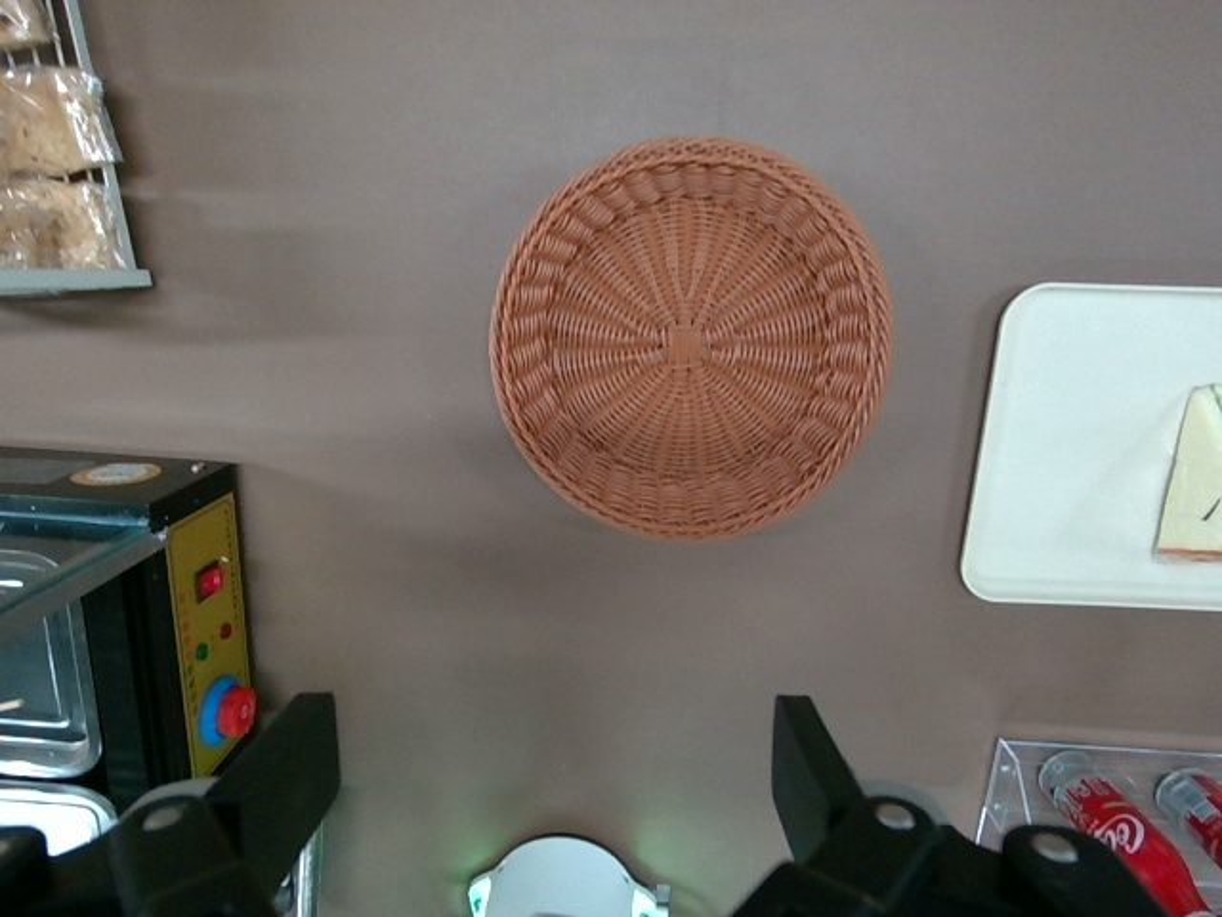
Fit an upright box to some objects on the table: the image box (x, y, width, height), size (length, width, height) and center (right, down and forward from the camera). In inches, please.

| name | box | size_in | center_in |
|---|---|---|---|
| round wicker basket | [491, 138, 399, 401] | [11.2, 11.0, 2.3] | [2.3, -3.3, 22.4] |

